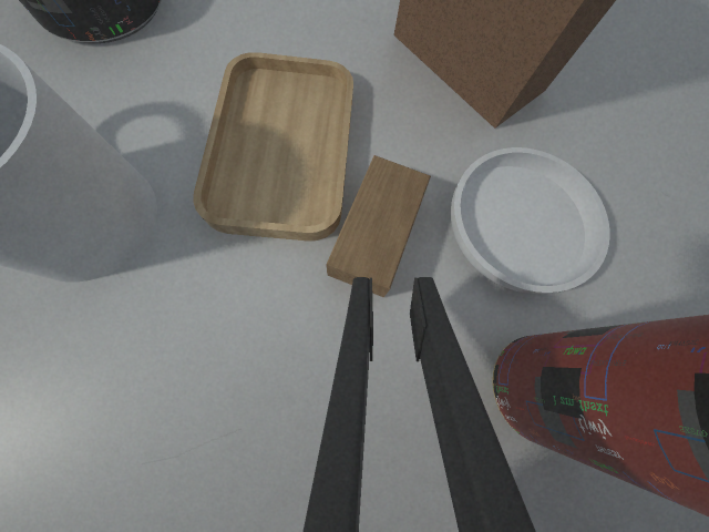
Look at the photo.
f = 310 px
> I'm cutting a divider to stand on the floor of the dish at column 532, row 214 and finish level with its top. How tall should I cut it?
0.011m
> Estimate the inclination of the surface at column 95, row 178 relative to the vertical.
1 deg
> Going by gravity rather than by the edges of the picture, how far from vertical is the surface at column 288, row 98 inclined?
90 deg
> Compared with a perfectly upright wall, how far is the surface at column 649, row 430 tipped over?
0 deg
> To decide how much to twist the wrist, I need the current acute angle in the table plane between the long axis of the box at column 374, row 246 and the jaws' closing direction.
69 deg
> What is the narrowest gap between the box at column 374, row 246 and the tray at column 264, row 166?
0.006m
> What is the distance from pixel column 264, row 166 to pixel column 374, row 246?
0.087m
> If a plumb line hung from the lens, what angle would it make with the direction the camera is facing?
17 deg
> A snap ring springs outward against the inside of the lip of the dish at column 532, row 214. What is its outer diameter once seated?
0.083m
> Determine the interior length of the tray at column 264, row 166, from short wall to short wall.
0.114m
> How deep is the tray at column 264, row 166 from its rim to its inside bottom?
0.008m
